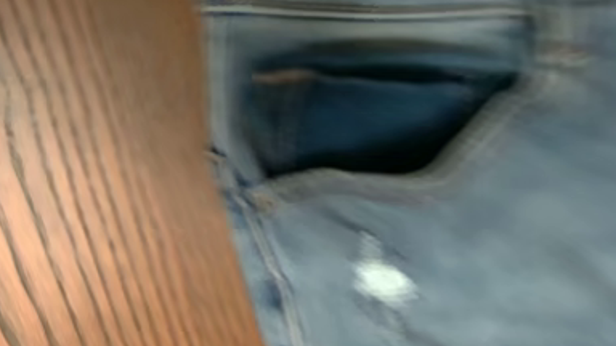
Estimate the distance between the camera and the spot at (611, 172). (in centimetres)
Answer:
19.4 cm
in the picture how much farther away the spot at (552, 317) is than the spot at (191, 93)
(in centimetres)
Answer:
4.1 cm
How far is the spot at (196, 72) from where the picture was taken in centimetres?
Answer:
17.0 cm
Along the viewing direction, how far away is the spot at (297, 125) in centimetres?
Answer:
17.7 cm
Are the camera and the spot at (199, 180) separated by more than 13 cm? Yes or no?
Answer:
yes
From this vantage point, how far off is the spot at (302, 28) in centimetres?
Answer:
16.7 cm
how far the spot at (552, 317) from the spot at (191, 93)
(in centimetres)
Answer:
16.4 cm
